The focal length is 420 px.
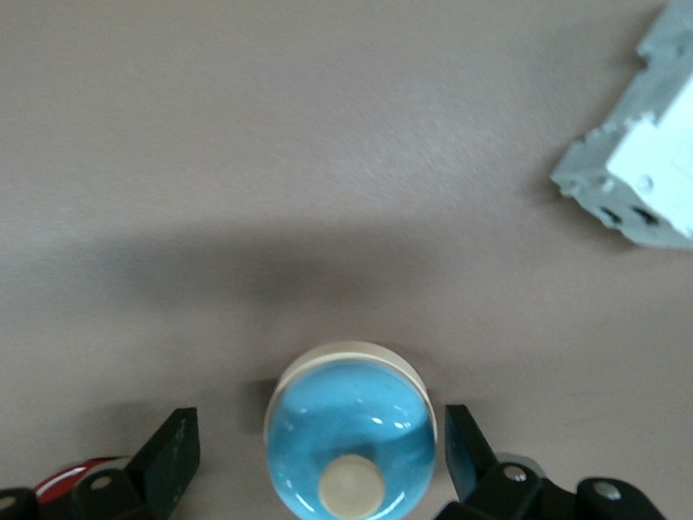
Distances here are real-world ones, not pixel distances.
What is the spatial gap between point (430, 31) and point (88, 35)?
12.1cm

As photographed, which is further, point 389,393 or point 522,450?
point 522,450

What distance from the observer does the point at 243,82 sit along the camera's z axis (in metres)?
0.15

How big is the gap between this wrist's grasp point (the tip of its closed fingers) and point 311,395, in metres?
0.03

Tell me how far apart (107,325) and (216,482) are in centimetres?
7.5

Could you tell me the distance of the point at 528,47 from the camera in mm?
146

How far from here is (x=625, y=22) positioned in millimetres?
144

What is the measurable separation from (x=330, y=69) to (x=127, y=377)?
0.453ft

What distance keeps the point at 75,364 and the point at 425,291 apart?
0.449 ft

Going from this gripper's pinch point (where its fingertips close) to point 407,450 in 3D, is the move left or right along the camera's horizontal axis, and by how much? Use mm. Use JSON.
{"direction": "right", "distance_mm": 29}

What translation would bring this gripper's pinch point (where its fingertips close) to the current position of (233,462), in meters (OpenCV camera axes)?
(-0.035, 0.019, 0.000)

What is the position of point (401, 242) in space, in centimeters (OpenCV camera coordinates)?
(1.9, -0.7, 15.4)

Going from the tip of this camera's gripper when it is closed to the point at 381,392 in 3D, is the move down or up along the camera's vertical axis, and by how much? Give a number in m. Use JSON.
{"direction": "up", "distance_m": 0.018}

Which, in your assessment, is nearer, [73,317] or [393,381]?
[393,381]

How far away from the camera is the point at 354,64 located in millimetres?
147

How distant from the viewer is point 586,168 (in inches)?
5.01

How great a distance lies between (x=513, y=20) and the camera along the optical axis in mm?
145

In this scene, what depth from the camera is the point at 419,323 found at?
0.16 m

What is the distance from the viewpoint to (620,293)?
6.10 inches

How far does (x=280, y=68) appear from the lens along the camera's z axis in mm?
147

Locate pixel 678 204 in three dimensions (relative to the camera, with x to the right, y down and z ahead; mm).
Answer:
(93, -16, 118)

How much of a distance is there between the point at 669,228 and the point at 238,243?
0.14m

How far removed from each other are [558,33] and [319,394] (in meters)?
0.15

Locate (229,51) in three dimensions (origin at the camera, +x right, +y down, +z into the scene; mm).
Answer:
(-42, -74, 147)
